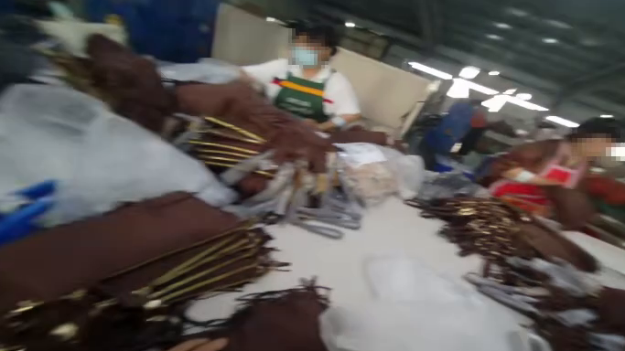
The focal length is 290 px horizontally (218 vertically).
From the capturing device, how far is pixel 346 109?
1.764 meters

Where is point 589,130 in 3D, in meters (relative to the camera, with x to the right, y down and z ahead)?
(1.475, -0.323, 1.392)

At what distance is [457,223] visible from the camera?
994 mm

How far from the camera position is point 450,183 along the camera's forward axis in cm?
125.1

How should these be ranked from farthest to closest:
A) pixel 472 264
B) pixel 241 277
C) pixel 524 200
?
pixel 524 200, pixel 472 264, pixel 241 277

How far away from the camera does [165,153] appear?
0.637 meters

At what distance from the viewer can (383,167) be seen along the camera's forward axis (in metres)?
0.990

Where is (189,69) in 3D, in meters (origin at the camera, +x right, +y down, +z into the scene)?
(-0.541, -0.628, 1.463)

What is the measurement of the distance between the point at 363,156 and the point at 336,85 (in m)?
0.907

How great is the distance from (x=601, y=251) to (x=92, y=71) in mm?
2135

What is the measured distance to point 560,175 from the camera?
54.05 inches

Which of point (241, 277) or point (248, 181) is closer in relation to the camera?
point (241, 277)

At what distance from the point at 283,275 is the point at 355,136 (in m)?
0.983

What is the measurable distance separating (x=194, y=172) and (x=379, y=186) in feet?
1.962

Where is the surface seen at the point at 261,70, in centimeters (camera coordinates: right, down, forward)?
(-26.6, -75.9, 172.6)

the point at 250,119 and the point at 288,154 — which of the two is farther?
the point at 250,119

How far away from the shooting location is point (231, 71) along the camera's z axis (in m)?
1.600

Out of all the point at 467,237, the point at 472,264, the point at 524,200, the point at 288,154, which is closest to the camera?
the point at 288,154

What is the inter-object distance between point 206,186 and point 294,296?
389 millimetres

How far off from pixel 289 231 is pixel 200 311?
0.319 meters

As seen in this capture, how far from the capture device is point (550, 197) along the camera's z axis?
143.1cm

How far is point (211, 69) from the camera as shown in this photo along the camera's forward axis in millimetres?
1515

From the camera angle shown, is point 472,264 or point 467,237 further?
point 467,237
